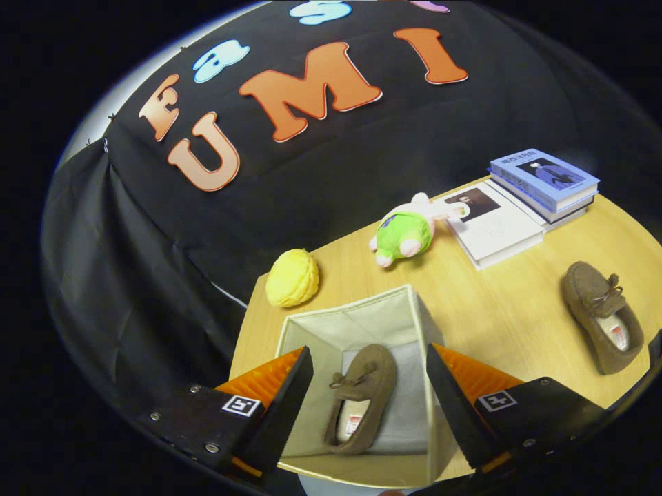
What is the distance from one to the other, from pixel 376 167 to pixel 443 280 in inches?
17.59

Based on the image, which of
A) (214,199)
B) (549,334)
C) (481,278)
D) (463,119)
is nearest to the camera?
(549,334)

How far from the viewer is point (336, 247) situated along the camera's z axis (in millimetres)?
698

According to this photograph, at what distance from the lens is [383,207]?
729 mm

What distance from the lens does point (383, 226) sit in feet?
1.500

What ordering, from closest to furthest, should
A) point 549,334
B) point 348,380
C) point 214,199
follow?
point 549,334
point 348,380
point 214,199

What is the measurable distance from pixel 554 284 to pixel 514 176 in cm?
29.1

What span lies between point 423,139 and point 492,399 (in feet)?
2.341

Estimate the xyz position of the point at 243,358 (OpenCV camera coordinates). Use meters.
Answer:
(-0.270, 0.357, 0.547)

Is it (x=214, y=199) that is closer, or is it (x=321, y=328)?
(x=321, y=328)

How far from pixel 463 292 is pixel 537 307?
0.141m

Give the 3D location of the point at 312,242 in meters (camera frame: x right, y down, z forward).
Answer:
(-0.070, -0.023, 0.851)

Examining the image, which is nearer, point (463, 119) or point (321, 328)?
point (321, 328)

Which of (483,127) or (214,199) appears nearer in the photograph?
(483,127)

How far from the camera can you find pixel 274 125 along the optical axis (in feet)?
1.911

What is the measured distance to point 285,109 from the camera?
548 mm

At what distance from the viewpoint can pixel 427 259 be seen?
0.455 m

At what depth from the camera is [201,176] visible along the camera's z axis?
2.312ft

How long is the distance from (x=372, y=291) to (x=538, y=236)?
38.0cm

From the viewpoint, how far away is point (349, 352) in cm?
36.3

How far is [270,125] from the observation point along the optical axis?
0.582 meters

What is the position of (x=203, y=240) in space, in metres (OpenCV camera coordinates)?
(-0.564, -0.042, 0.878)

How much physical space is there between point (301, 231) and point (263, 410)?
2.533ft
